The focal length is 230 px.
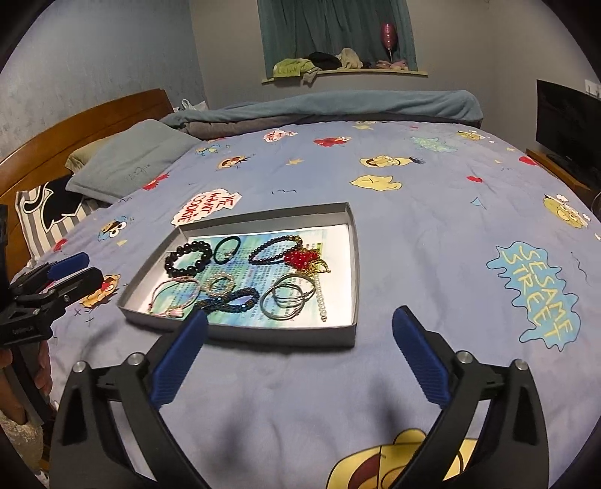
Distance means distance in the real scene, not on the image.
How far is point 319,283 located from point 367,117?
40.30 inches

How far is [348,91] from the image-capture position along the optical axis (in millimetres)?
975

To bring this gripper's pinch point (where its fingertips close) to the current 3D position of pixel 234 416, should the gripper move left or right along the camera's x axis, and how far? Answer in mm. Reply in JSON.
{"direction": "left", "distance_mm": 53}

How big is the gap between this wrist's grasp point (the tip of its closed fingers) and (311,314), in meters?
0.091

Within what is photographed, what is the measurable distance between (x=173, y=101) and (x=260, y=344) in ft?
7.109

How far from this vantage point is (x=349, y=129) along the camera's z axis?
838 mm

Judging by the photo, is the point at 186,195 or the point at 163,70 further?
the point at 163,70

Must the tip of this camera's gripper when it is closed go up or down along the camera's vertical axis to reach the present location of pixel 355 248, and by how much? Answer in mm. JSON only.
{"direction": "up", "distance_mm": 35}

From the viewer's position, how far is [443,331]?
0.165 meters

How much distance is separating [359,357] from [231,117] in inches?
50.49

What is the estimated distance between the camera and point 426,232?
0.273 metres

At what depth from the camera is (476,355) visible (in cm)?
13.7

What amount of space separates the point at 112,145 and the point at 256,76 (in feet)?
5.503

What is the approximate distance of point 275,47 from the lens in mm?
1676

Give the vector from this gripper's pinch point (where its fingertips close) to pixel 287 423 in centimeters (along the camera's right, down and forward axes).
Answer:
(-0.9, 9.6, 0.7)

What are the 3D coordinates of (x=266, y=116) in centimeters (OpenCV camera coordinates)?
(-16.0, -66.5, 104.9)

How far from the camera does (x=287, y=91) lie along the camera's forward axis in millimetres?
1898

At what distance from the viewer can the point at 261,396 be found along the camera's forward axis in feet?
0.517

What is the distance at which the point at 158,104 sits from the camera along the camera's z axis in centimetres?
129.1

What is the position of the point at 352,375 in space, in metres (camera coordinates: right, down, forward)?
(0.042, 0.100, 0.155)

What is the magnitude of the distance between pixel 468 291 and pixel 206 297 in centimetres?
29.8

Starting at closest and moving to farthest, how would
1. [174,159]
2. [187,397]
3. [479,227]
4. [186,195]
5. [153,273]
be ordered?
[187,397]
[479,227]
[153,273]
[186,195]
[174,159]

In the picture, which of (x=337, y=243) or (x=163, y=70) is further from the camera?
(x=163, y=70)

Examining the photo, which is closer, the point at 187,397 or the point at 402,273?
the point at 187,397

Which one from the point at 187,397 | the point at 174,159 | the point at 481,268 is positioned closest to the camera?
the point at 187,397

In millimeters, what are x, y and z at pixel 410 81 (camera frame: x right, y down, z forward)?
(1064, -1556, 1576)

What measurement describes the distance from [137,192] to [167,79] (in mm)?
1564
